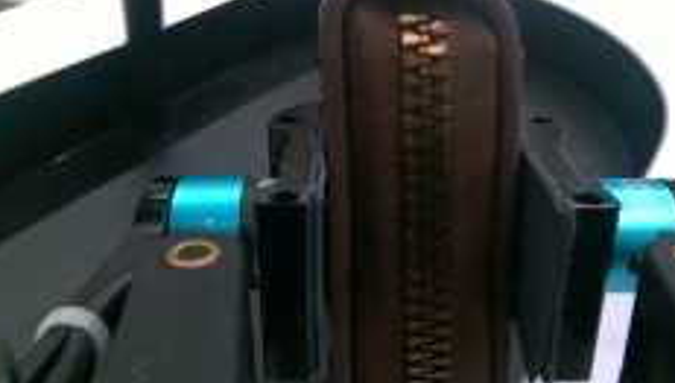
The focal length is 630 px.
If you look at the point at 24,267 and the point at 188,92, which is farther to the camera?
the point at 188,92

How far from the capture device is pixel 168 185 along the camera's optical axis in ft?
0.29

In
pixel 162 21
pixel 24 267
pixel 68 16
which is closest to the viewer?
pixel 24 267

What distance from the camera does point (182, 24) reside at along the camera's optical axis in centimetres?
21.2

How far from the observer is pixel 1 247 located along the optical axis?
0.568 ft

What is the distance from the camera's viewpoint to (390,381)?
0.10 m

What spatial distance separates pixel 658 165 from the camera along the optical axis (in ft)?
0.75

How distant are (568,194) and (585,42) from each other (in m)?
0.19

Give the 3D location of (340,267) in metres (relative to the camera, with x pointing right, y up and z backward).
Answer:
(0.000, -0.011, -0.091)

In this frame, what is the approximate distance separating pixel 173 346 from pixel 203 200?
0.03 metres

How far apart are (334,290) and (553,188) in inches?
1.32

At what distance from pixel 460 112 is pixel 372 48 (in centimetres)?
1.5

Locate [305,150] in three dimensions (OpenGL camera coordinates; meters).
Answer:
(-0.005, 0.006, -0.093)

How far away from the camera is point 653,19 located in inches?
12.86

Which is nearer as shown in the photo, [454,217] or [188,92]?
[454,217]

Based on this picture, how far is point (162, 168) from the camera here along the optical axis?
20.2cm

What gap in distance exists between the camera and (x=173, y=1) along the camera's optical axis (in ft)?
1.02

